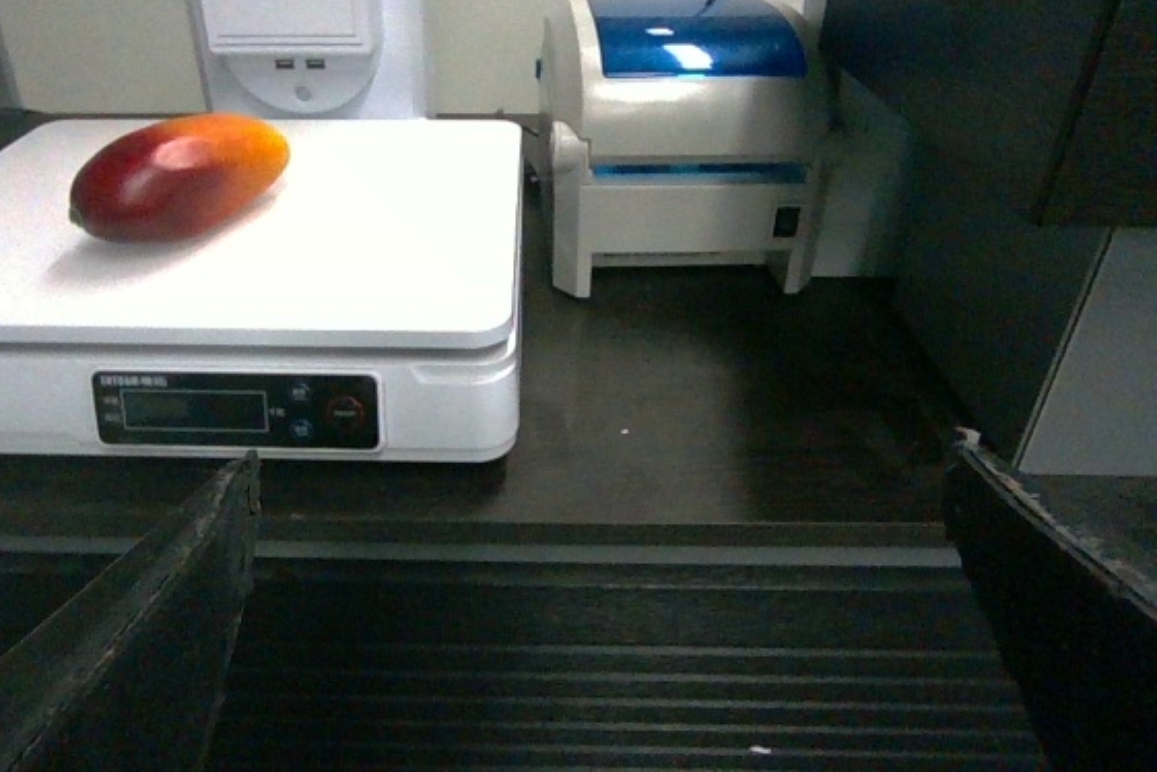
- Is the claim 'the dark red mango is not on the right side of the photo' correct?
- yes
- If the camera swivels sideways, in which direction, right or left, is the dark red mango lost before it is ever centred?
- right
